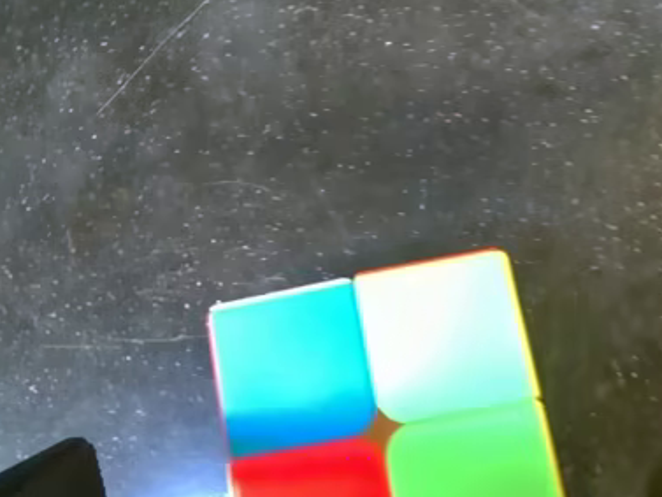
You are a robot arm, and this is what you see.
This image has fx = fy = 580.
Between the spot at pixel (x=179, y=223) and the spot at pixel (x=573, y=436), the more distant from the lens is the spot at pixel (x=179, y=223).
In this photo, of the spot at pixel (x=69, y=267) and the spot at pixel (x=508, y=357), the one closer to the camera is the spot at pixel (x=508, y=357).
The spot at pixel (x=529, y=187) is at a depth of 144 mm.
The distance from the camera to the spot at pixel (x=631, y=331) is 131 mm.
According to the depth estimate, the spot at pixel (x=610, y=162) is 142 mm from the camera.
